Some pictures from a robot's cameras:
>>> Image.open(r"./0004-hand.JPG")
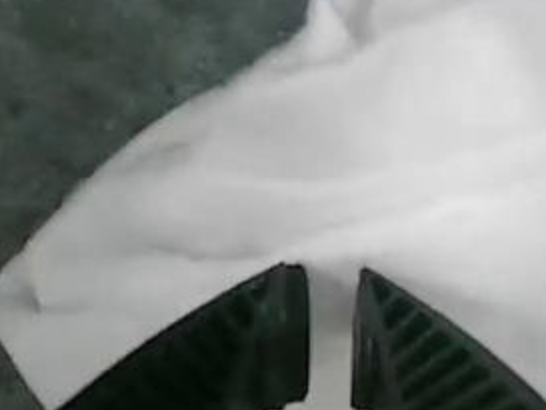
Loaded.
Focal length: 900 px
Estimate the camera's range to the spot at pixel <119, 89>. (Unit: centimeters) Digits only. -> 13.5
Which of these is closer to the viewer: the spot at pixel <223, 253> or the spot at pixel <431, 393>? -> spot at pixel <431, 393>
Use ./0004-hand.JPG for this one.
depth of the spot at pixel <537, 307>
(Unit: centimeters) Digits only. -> 13.9
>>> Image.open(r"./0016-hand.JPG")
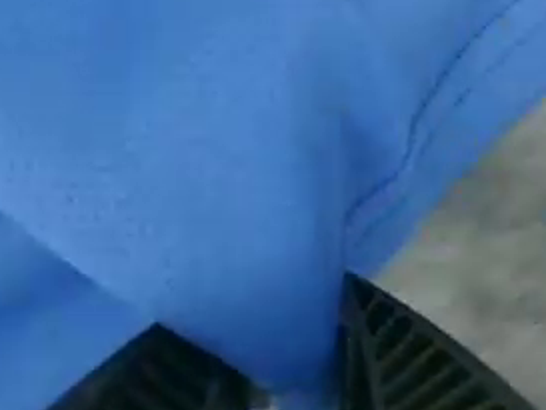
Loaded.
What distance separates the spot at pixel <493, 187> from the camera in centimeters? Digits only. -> 18.5
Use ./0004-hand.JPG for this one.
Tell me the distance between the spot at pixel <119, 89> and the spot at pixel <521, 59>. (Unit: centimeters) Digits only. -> 5.9
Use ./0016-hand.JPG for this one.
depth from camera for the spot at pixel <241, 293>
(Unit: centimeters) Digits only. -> 12.3
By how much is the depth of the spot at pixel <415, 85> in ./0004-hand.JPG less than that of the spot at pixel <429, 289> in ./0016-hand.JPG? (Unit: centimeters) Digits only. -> 6.6
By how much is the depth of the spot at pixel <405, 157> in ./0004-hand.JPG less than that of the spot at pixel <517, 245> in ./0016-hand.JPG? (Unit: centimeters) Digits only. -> 6.0
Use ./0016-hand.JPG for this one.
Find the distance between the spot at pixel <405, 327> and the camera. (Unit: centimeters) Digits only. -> 11.9
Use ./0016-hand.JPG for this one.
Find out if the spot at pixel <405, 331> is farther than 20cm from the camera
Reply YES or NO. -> NO
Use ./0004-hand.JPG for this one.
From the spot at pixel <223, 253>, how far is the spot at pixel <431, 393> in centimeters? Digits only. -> 4.1
